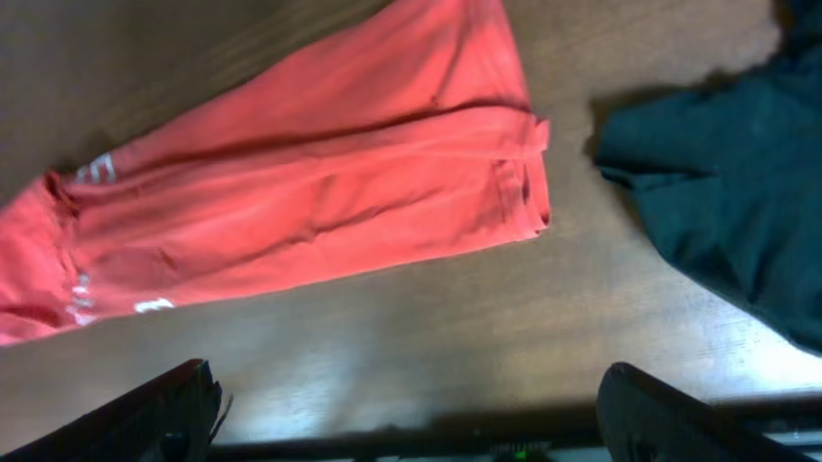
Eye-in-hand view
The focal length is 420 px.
- By how much, and which way, is the fabric located at (355, 167) off to the side of the gripper? Tell me briefly.
- Estimate: 39 mm left.
- find the forward offset of the fabric located at (355, 167) from the fingertips along the approach axis
Tell me briefly.
- Approximately 219 mm.
